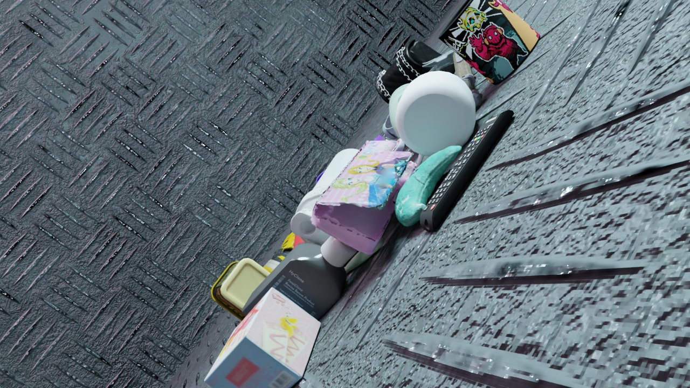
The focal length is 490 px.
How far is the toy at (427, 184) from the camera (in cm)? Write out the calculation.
Opposite edges: (450, 145), (403, 225)
Real size ~ 10.3 cm
Size in pixels = sqrt((450 - 403)**2 + (225 - 145)**2) = 93 px
Distance from the camera = focal length * real size / size in pixels = 490 * 10.3 / 93 = 54.3 cm
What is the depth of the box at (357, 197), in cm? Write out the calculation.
Opposite edges: (396, 141), (342, 243)
Real size ~ 14.5 cm
Size in pixels = sqrt((396 - 342)**2 + (243 - 141)**2) = 115 px
Distance from the camera = focal length * real size / size in pixels = 490 * 14.5 / 115 = 61.8 cm
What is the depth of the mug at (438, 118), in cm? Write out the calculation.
Opposite edges: (389, 113), (476, 113)
Real size ~ 10.6 cm
Size in pixels = 476 - 389 = 87 px
Distance from the camera = focal length * real size / size in pixels = 490 * 10.6 / 87 = 59.7 cm
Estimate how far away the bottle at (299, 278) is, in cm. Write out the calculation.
Opposite edges: (243, 313), (357, 252)
Real size ~ 16.4 cm
Size in pixels = sqrt((357 - 243)**2 + (313 - 252)**2) = 129 px
Distance from the camera = focal length * real size / size in pixels = 490 * 16.4 / 129 = 62.3 cm
